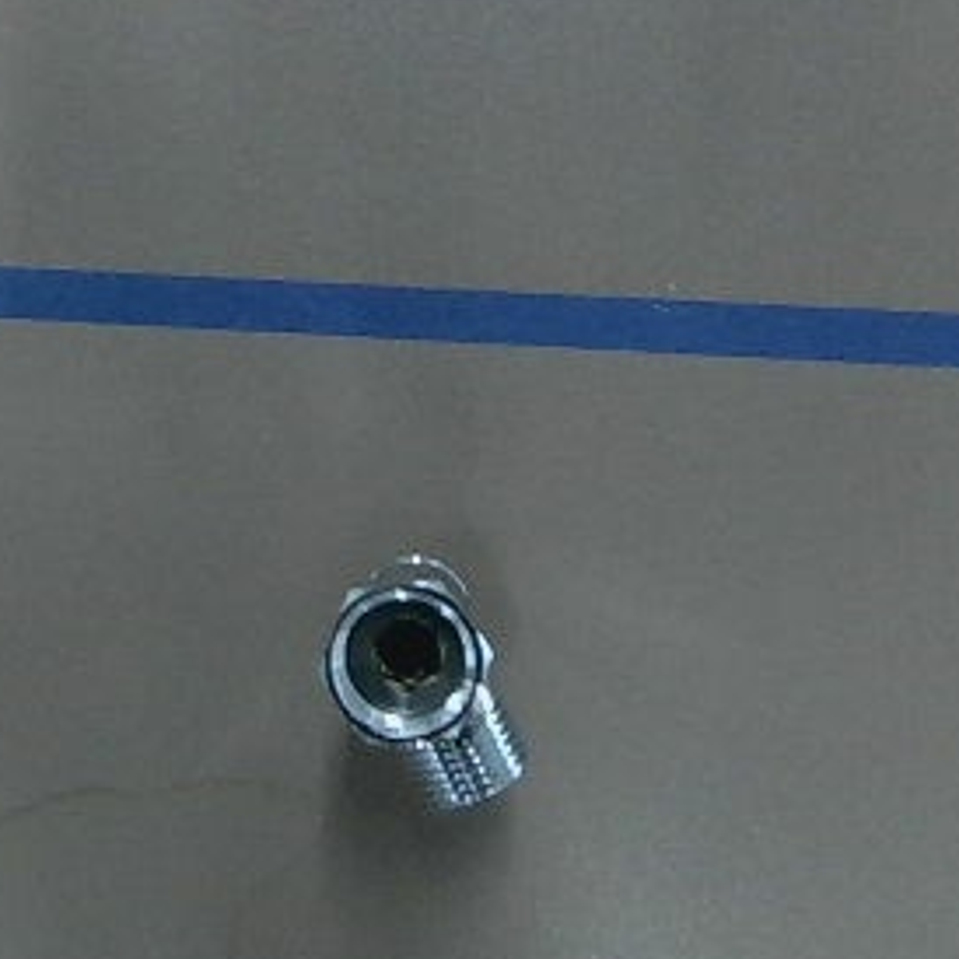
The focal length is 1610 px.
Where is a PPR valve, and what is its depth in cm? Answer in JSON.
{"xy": [404, 659], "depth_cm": 26.0}
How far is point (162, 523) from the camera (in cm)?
30.8
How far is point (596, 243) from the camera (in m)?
0.304
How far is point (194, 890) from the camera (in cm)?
30.6
